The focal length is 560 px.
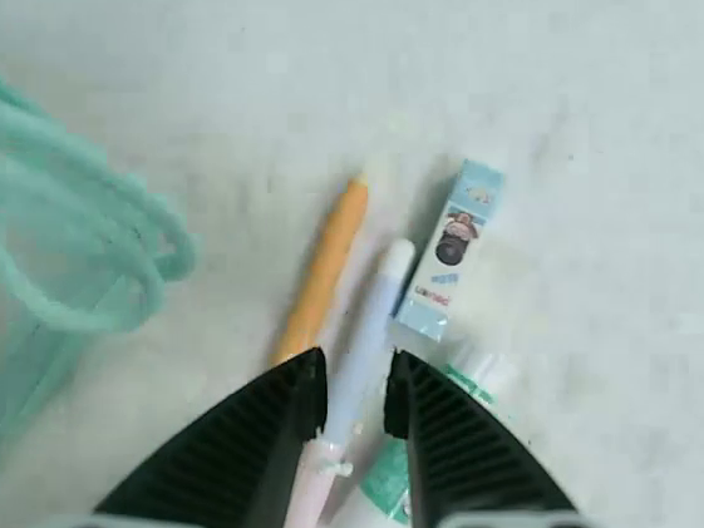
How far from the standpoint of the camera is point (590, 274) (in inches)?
7.78

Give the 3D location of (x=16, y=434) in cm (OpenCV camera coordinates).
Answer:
(-11.8, 6.0, 20.0)

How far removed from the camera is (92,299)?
0.673 feet

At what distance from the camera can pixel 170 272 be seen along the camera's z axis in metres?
0.21

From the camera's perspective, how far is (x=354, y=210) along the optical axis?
0.649 feet

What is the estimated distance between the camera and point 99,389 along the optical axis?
201 millimetres

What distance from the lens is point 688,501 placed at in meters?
0.19

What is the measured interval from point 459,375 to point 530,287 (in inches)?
1.57

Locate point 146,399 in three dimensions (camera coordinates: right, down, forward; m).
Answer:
(-0.072, 0.048, 0.200)

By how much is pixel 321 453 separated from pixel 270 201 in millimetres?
91

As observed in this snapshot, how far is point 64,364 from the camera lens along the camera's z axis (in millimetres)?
203

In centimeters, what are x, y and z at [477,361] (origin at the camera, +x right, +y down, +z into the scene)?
(4.3, 3.4, 19.3)

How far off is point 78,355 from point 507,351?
0.498ft

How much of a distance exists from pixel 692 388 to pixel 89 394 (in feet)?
0.68

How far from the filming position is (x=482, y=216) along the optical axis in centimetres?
19.2

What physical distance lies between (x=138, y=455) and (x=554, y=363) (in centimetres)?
14.8

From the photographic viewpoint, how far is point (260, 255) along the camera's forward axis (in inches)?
8.07

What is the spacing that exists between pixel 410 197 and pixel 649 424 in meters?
0.11
